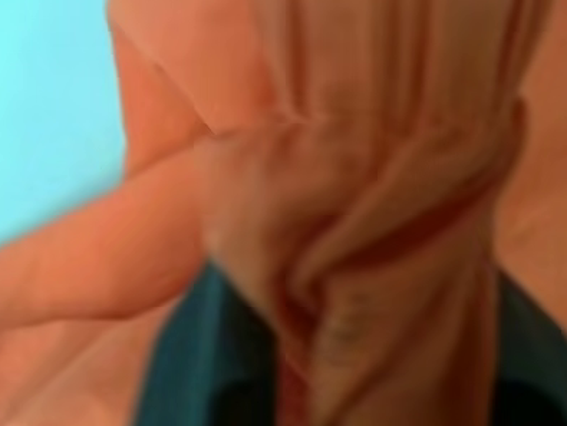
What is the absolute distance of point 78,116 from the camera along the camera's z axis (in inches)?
7.41

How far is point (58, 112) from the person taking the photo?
0.191 meters

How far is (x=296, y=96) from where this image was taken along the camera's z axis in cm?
6.8

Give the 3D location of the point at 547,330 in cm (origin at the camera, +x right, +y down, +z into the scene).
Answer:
(3.2, 1.4, 6.9)

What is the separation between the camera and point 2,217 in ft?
0.636

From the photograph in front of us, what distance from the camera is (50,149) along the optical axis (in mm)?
191

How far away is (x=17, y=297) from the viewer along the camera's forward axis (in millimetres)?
173

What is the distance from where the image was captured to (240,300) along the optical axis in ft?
0.227

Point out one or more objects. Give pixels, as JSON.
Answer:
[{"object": "bunched waistband", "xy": [358, 135]}]

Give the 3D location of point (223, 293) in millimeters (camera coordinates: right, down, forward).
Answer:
(-7, 10, 70)

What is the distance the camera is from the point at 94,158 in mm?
184
